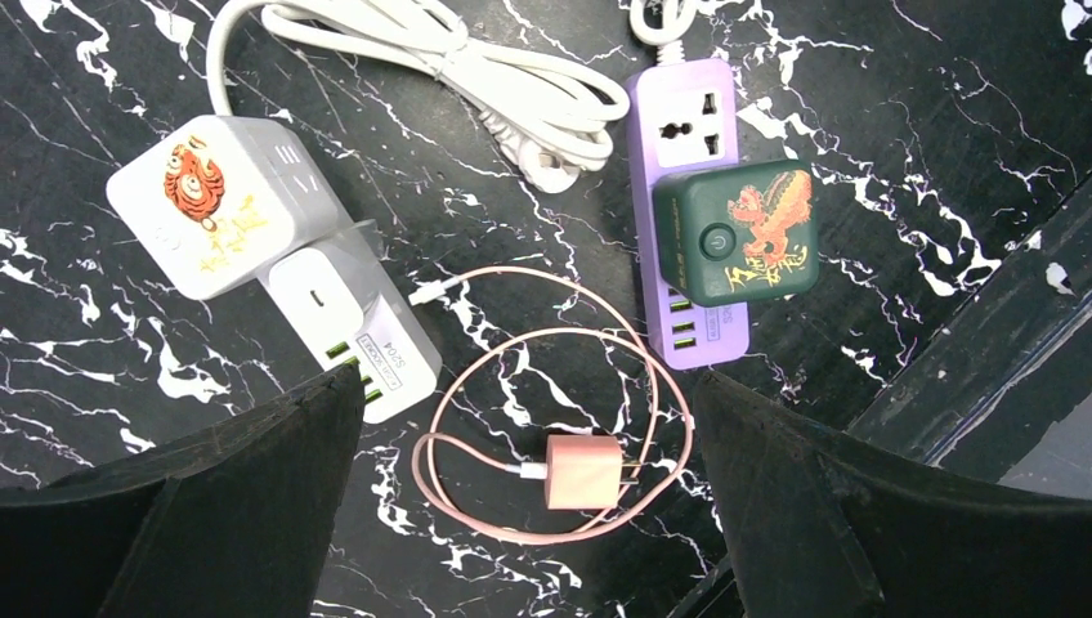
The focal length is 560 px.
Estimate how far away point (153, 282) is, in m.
0.303
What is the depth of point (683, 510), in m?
0.373
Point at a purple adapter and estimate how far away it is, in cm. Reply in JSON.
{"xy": [680, 129], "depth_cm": 27.9}
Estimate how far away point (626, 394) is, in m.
0.345
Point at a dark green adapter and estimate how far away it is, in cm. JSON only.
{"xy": [737, 237], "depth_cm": 22.9}
